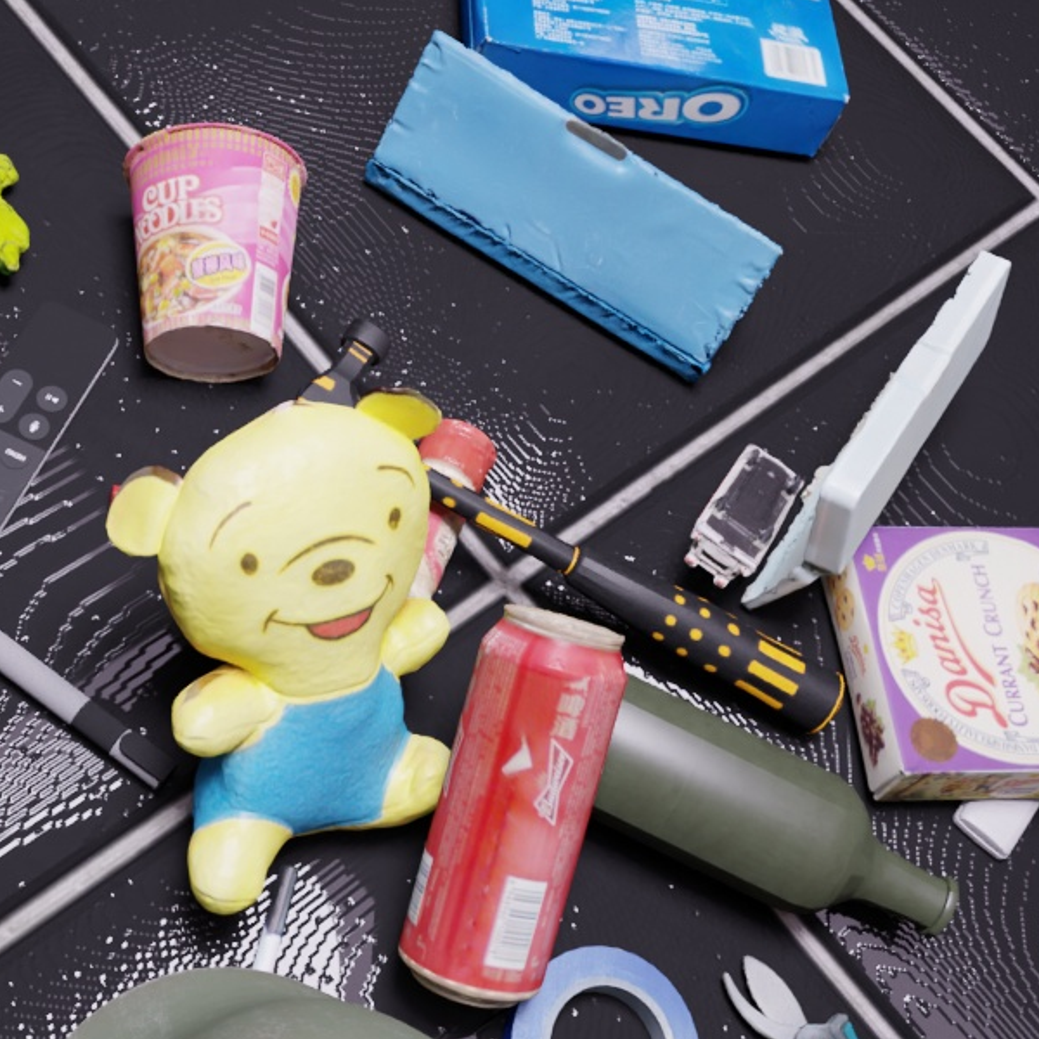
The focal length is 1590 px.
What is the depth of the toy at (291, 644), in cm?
70.4
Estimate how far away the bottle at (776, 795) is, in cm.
76.6
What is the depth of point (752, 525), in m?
0.840
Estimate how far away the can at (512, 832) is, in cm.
70.4
